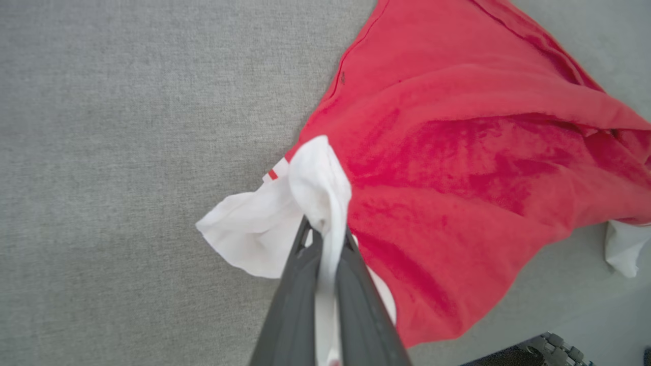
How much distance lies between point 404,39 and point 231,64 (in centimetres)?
13.7

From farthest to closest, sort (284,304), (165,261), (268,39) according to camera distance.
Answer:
(268,39)
(165,261)
(284,304)

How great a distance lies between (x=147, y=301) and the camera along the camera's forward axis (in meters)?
0.136

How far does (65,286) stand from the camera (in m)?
0.127

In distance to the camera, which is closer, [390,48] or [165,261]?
[165,261]

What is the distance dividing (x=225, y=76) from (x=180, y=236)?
0.104 metres

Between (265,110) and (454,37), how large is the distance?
0.178 meters

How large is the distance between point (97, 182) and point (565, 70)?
40.5 centimetres

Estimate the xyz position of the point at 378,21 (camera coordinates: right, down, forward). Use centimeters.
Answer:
(4.4, -12.4, 19.6)

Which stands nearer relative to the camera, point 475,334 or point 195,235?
point 195,235

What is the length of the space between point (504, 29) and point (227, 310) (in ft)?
1.089

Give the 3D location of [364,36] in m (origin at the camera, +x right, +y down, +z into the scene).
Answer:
(0.031, -0.107, 0.188)

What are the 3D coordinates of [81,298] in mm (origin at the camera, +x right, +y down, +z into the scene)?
(-132, 67, 128)

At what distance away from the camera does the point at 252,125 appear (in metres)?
0.160

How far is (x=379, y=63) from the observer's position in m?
0.190

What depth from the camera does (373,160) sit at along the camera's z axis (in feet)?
0.554

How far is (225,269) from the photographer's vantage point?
147mm

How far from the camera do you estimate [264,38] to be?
173mm

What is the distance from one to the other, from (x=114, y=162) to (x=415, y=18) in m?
0.245

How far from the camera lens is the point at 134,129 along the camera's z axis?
145 mm

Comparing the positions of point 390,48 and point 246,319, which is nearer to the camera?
point 246,319

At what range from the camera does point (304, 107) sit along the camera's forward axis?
0.559ft

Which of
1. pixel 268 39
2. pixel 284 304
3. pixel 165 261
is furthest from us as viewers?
pixel 268 39
